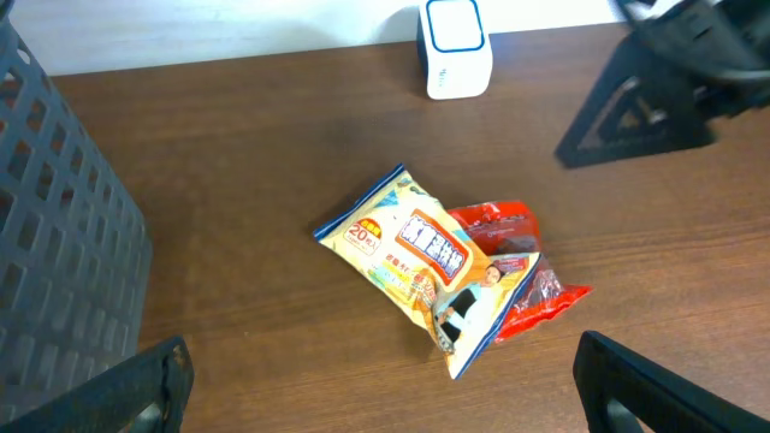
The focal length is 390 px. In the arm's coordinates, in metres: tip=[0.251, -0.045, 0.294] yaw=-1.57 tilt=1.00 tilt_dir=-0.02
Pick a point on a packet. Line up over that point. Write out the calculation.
Packet: pixel (397, 236)
Where the gripper would land: (374, 424)
Error right in the picture ≈ 0.021 m
Error up in the picture ≈ 0.171 m
Picture right, in the arm's axes = (cos(yaw), sin(yaw)) = (cos(-1.57), sin(-1.57)) = (0.001, -1.000)
Picture up, in the arm's axes = (-sin(yaw), cos(yaw)) = (1.000, 0.001)
Move = error right × picture right + error up × picture up = 0.021 × (0.001, -1.000) + 0.171 × (1.000, 0.001) = (0.171, -0.021) m
Goal = tip + move = (0.251, -0.045) + (0.171, -0.021) = (0.422, -0.066) m
Length of the move = √(0.171² + (-0.021)²) = 0.172 m
Lined up before the move (within 0.02 m)? 0.172 ≥ 0.02, so no
